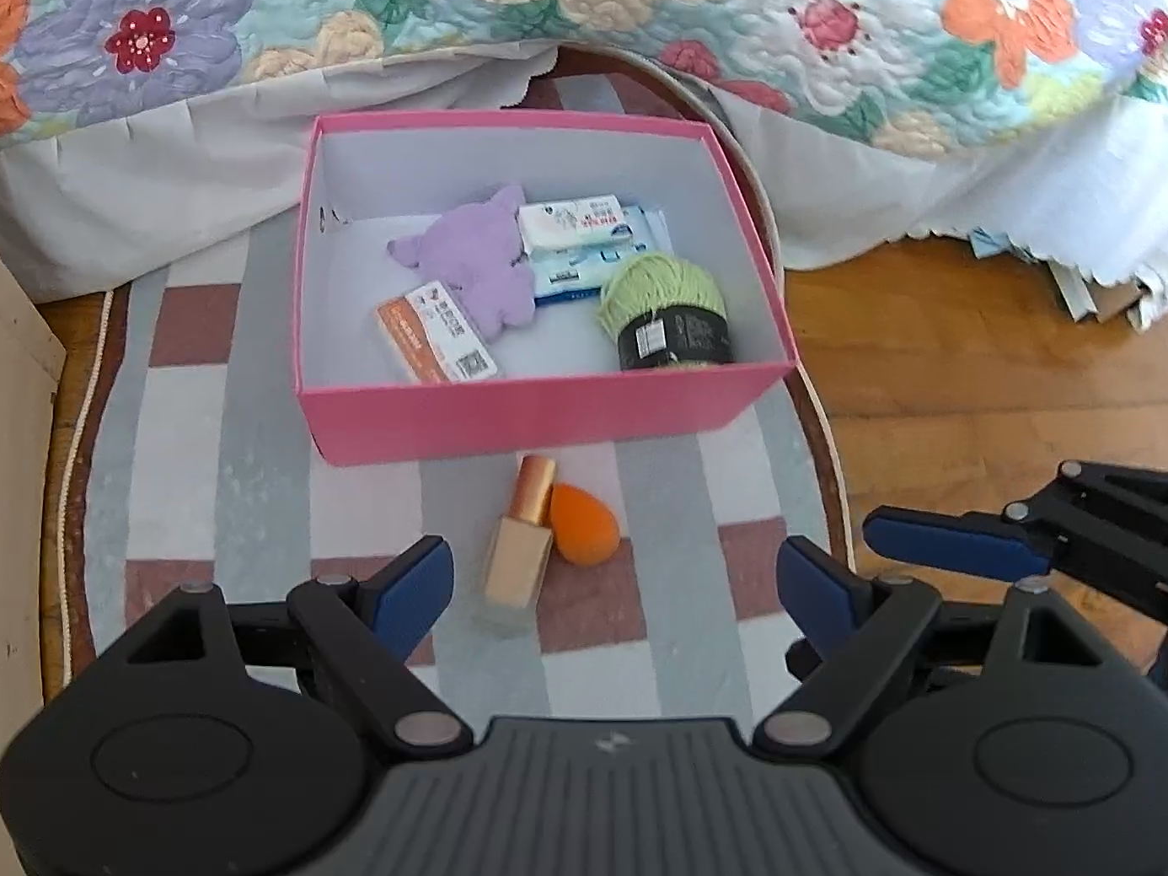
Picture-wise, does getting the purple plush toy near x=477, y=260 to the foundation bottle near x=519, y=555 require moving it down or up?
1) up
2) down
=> 2
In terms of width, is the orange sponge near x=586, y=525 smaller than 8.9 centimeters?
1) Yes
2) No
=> 1
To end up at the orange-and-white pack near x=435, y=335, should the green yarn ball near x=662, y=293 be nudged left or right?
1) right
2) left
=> 2
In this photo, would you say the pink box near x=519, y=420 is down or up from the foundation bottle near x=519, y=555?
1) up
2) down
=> 1
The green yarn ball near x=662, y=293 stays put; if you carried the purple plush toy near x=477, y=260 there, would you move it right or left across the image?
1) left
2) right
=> 2
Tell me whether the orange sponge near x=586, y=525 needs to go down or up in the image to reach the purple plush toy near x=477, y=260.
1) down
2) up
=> 2
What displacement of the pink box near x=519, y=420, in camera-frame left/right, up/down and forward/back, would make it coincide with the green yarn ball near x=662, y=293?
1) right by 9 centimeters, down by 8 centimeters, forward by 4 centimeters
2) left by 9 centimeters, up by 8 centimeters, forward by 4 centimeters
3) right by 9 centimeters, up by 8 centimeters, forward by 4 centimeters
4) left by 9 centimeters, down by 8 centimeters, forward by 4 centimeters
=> 3
